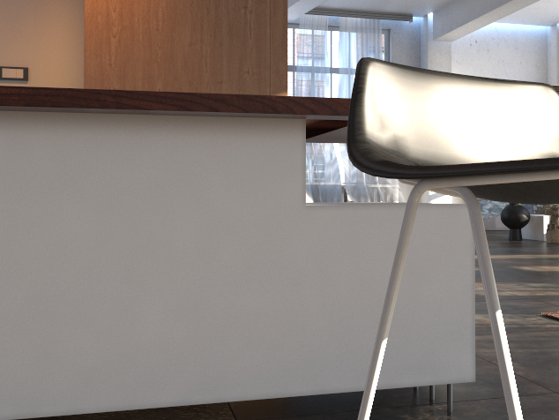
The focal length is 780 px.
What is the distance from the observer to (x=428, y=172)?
62 centimetres

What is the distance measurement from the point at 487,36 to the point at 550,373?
41.4 ft

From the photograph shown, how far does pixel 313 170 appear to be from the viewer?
13493mm

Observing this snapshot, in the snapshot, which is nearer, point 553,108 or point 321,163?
point 553,108

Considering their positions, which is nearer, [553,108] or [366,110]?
[366,110]

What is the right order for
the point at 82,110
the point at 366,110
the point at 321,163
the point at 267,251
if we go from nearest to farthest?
the point at 366,110 → the point at 82,110 → the point at 267,251 → the point at 321,163

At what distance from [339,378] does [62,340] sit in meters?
0.77

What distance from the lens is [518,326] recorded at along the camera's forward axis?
399cm

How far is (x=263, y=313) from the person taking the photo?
2265 millimetres

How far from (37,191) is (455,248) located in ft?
3.96

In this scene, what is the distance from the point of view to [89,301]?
2.18 metres

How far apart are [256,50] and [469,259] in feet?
7.72

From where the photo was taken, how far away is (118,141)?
2184mm

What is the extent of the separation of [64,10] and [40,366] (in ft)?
10.1

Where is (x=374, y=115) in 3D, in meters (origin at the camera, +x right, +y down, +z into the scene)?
(0.09, -0.09, 0.74)

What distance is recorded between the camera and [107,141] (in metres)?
2.18

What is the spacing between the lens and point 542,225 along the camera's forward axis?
11.1 metres

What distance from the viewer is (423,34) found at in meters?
14.1

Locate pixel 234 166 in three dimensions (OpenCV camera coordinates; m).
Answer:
(-0.12, -0.12, 2.24)

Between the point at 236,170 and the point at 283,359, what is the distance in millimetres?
559

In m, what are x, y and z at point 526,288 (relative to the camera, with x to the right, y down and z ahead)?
(1.81, 0.58, 5.57)

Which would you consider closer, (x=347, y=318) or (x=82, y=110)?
(x=82, y=110)

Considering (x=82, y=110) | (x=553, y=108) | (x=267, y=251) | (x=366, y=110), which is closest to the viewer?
(x=366, y=110)
